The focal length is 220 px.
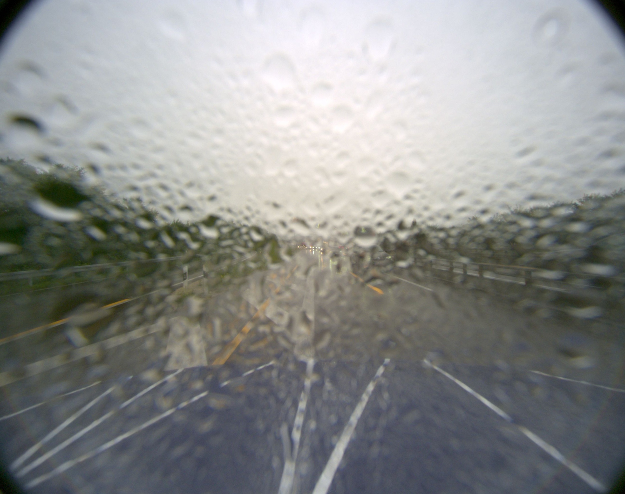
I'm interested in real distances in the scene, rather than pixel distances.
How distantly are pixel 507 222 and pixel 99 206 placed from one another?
6547cm

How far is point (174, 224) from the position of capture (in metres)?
32.1

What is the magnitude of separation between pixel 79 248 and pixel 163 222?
17.6m

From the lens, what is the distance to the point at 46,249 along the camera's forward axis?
13401 millimetres

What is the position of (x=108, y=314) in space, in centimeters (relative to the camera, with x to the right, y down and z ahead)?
(-566, 178, 605)

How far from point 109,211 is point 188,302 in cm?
1853

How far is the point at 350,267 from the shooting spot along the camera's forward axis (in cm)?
1563

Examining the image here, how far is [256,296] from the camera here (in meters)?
7.50

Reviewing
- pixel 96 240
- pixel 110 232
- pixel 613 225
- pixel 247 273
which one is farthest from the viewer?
pixel 613 225

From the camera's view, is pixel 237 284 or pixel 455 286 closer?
pixel 455 286

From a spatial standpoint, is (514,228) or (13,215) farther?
(514,228)

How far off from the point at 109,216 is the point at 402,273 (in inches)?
907

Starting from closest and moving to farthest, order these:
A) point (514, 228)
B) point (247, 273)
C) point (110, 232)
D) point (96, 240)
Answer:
1. point (247, 273)
2. point (96, 240)
3. point (110, 232)
4. point (514, 228)

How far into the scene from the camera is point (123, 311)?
20.5ft

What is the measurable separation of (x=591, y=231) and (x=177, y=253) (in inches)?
2211

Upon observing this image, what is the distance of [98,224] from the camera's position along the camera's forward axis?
17439 millimetres

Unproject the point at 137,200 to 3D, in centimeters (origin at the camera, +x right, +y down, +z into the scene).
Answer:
(-1922, -535, 2394)

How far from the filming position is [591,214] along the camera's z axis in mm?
31113

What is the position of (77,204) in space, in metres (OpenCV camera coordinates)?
(-16.26, -3.10, 15.09)

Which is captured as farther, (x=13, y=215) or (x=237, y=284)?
(x=13, y=215)

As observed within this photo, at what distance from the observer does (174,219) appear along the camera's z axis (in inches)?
1273

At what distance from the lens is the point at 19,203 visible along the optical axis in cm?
1225

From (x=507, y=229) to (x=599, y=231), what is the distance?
14.2 metres
